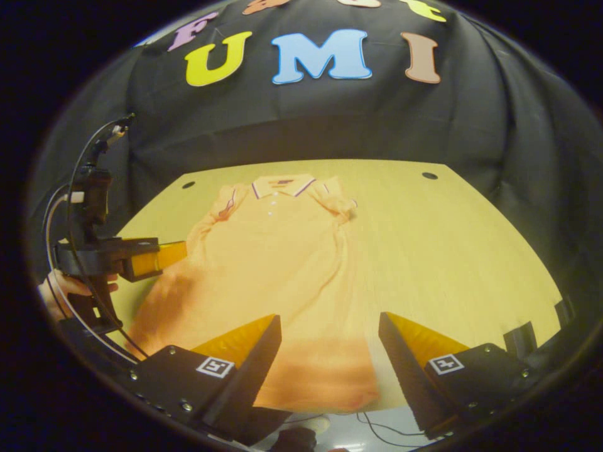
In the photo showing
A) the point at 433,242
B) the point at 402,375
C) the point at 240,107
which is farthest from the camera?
the point at 240,107

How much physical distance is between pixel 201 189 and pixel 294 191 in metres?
0.329

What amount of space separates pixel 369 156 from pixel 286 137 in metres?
0.309

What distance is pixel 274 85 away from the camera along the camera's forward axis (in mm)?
535

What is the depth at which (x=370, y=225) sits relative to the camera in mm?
369

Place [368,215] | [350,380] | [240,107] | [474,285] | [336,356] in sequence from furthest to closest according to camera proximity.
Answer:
[240,107] > [368,215] > [474,285] > [336,356] > [350,380]

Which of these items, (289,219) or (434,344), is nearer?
(434,344)

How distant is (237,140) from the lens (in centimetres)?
67.7

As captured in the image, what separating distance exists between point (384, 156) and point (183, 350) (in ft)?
2.553

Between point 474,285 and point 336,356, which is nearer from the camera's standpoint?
point 336,356

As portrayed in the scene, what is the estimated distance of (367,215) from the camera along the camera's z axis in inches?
15.54

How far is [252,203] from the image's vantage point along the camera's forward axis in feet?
1.534

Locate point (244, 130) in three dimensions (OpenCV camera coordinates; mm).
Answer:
(-227, -403, 651)

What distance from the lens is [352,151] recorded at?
2.177ft

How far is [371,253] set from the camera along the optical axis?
0.311 m

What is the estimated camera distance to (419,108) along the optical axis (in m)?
0.502

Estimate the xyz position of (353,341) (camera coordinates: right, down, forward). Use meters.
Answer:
(0.057, 0.157, 0.197)

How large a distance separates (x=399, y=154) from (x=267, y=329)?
750mm

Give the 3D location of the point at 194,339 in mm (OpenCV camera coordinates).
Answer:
(-155, 172, 204)

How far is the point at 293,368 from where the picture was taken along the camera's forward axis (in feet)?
0.576

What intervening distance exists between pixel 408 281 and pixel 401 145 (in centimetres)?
59.8

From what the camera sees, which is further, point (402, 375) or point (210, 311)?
point (210, 311)

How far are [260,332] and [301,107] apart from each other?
2.355 ft
